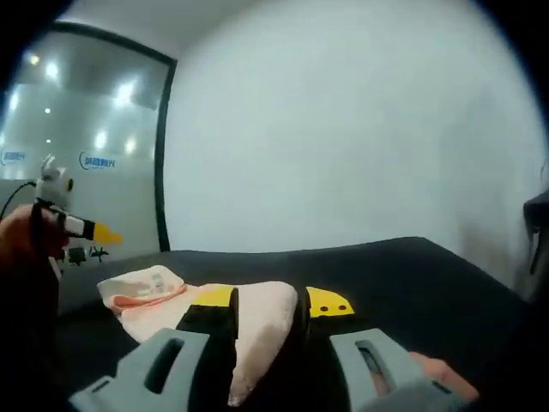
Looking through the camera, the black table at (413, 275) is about 22.4 centimetres away.
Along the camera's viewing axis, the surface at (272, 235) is 67.5 centimetres out.
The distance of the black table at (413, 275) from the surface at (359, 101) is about 55.6 centimetres.
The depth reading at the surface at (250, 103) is 68.9 centimetres.
